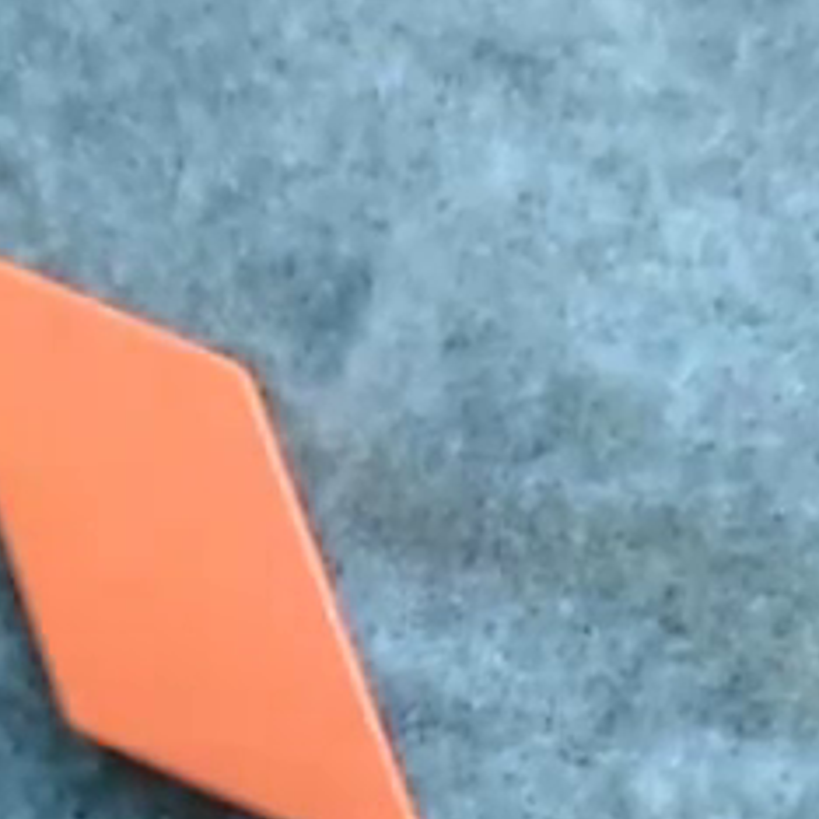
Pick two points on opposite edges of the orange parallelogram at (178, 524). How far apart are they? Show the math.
Actual span ≈ 2.5 cm
Edges: (16, 585), (291, 483)
Span in pixels = √((291 - 16)² + (585 - 483)²) = 293 px
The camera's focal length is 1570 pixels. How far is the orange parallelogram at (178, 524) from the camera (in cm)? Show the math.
Distance from the camera = focal length · actual span / span in pixels = 1570 · 2.5 / 293 = 13.4 cm
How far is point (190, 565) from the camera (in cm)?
13.5
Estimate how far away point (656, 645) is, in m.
0.148
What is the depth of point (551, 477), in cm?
15.0
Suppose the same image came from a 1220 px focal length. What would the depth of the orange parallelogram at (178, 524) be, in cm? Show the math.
Distance from the camera = focal length · actual span / span in pixels = 1220 · 2.5 / 293 = 10.4 cm
